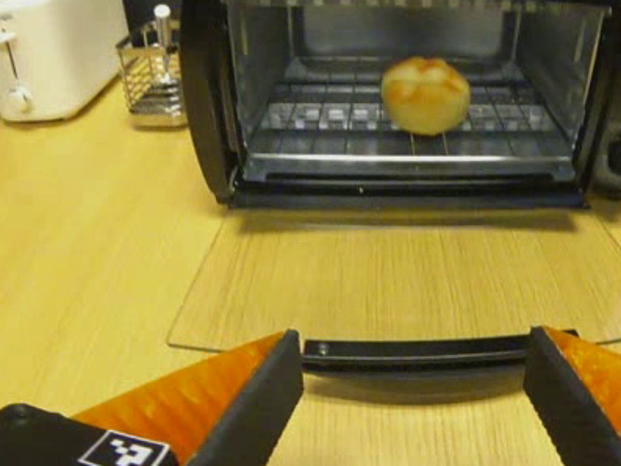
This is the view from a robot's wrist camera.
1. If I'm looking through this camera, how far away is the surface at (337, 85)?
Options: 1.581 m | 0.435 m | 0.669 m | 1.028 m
0.435 m
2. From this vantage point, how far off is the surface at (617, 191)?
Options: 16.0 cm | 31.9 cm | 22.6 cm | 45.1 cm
31.9 cm
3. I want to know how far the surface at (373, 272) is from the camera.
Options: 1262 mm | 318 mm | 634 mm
318 mm
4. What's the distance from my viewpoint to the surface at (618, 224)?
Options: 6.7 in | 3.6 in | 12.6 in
12.6 in
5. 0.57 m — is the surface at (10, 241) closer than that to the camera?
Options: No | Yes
Yes
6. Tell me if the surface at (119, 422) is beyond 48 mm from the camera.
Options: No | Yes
Yes
